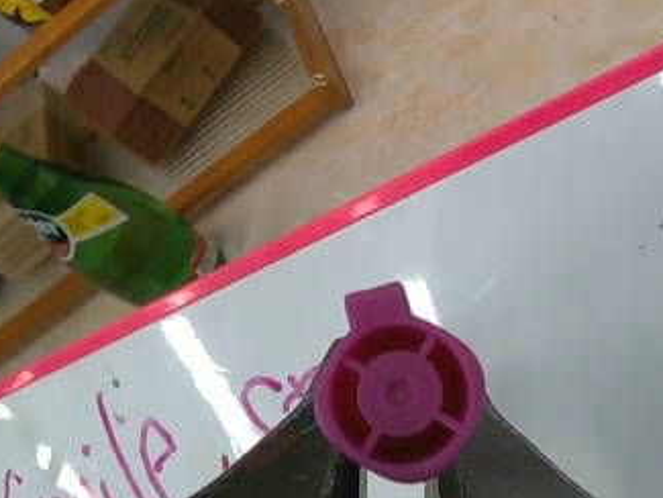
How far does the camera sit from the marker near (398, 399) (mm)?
87
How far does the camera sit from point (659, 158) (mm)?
184
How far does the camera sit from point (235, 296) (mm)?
238
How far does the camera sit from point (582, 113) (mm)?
189
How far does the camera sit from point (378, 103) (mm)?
562
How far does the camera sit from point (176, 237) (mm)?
535
